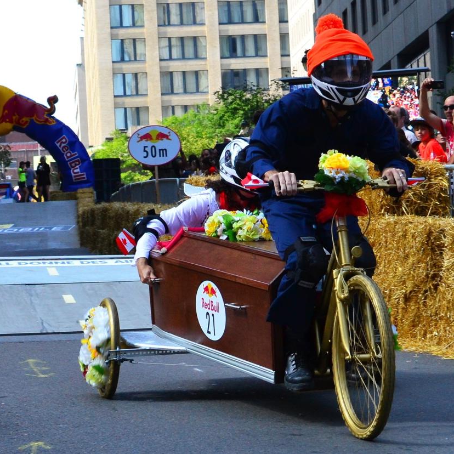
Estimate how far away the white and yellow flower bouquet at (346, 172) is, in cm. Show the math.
Edges: (314, 177), (371, 177)
True span ≈ 28.9 cm
Span in pixels = 371 - 314 = 57 px
Focal length ≈ 2170 px
Distance = focal length * true span / span in pixels = 2170 * 28.9 / 57 = 1100.2 cm
